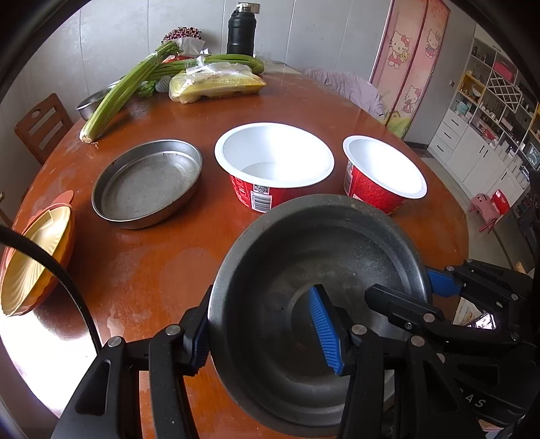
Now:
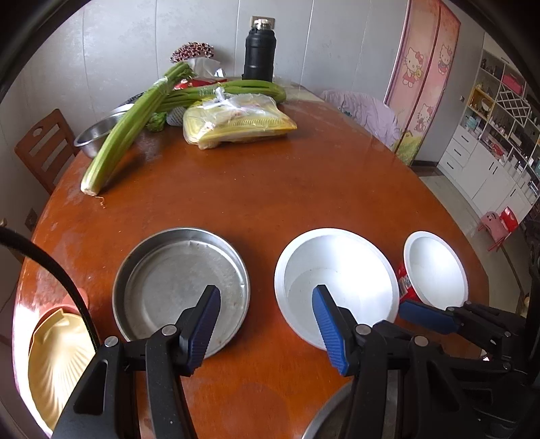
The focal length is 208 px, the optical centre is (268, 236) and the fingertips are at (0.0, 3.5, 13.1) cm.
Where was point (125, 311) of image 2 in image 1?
[101, 202]
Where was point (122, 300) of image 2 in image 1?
[100, 196]
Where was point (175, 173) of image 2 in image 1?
[159, 120]
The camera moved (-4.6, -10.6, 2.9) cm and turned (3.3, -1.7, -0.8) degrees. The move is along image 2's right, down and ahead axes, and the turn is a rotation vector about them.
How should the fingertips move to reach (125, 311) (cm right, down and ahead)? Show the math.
Same point in image 1: (101, 202)
Lens distortion: too large to triangulate
Estimated depth ≈ 16.0 cm
Right of the camera ≈ -14.1 cm
Down from the camera ≈ 7.5 cm
Offset = (right, down, depth) - fingertips = (-14.1, 7.5, 16.0) - (0.0, 3.5, 13.1) = (-14.1, 4.0, 2.9) cm
If I closed now, would that point be between the fingertips? no
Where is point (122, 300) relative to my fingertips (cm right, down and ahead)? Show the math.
Same point in image 1: (100, 196)
Lens distortion: too large to triangulate
Estimated depth ≈ 16.3 cm
Right of the camera ≈ -14.5 cm
Down from the camera ≈ 6.4 cm
Offset = (right, down, depth) - fingertips = (-14.5, 6.4, 16.3) - (0.0, 3.5, 13.1) = (-14.5, 2.9, 3.2) cm
If I closed now, would that point be between the fingertips? no
